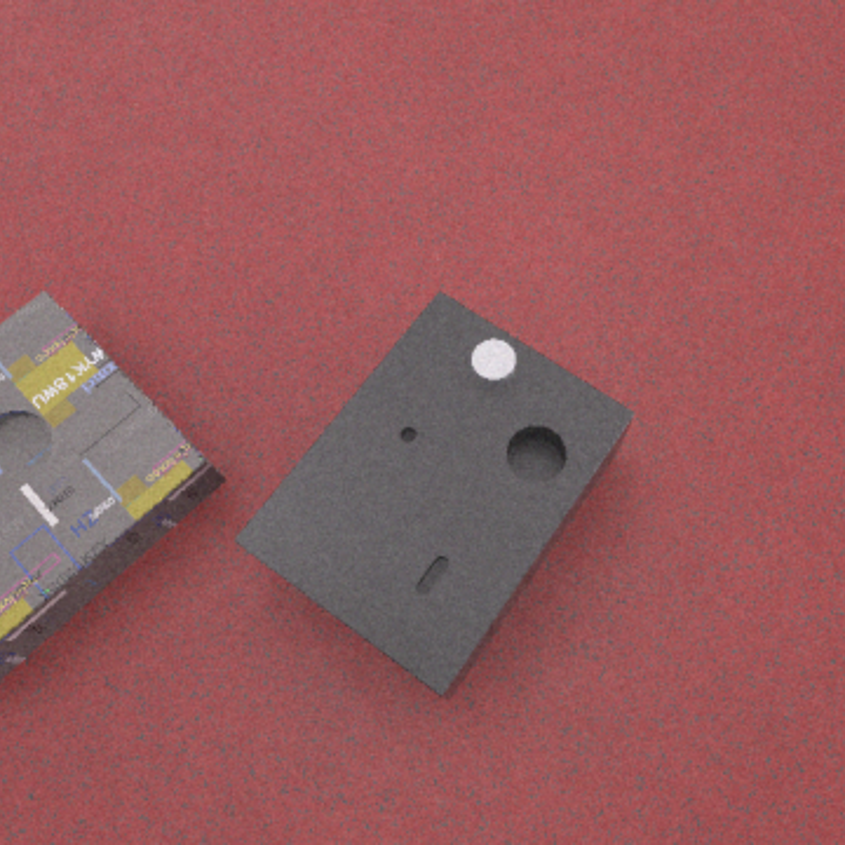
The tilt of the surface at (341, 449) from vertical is 90°.
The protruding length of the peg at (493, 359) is 0.6 cm.
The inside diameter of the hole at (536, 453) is 2.1 cm.
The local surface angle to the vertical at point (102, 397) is 90°.
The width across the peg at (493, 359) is 1.6 cm.
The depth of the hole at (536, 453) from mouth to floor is 1.4 cm.
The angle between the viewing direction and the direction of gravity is 21°.
